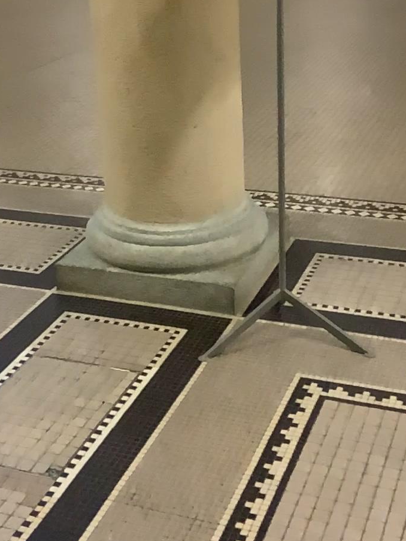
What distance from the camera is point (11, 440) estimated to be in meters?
2.75

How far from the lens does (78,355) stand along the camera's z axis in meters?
3.18

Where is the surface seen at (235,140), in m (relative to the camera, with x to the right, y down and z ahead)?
(0.12, -0.49, 3.54)

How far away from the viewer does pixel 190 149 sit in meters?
3.37

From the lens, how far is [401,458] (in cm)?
261

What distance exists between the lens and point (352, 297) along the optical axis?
347cm

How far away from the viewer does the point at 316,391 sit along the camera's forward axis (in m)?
2.92

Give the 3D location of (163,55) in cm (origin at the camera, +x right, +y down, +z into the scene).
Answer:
(-14, -74, 321)

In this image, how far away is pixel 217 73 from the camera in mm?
3324

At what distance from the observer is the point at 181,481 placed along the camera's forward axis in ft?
8.40

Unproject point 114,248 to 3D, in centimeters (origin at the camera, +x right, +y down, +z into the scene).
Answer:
(-33, -8, 354)

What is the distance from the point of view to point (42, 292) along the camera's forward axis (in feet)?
11.9

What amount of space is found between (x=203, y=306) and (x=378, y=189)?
1398 mm
